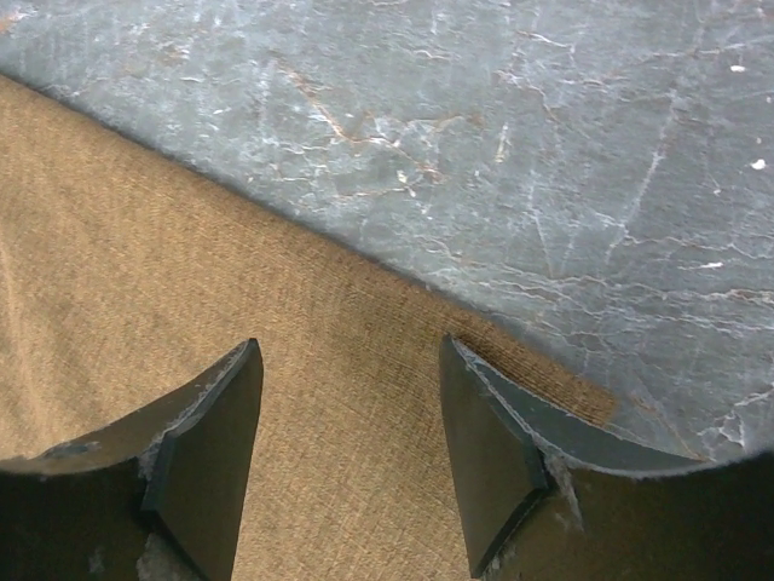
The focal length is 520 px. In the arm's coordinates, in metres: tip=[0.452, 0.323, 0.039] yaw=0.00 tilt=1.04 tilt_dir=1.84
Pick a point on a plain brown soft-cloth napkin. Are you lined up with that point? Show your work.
Plain brown soft-cloth napkin: at (64, 271)
Where the gripper would land if lowered vertically: (384, 349)
Offset right in the image ~ -0.161 m
Offset up in the image ~ 0.036 m
Image right, in the arm's axes = (cos(yaw), sin(yaw)) = (cos(0.00), sin(0.00)) = (1.000, 0.000)
Image up, in the arm's axes = (-sin(yaw), cos(yaw)) = (0.000, 1.000)
Move = offset right * image right + offset up * image up = -0.161 * (1.000, 0.000) + 0.036 * (0.000, 1.000) = (-0.161, 0.036) m
Goal = tip + move = (0.452, 0.323) + (-0.161, 0.036) = (0.291, 0.359) m
Distance to move = sqrt((-0.161)**2 + 0.036**2) = 0.165 m
Lined up (within 0.02 m)? 0.165 >= 0.02, so no
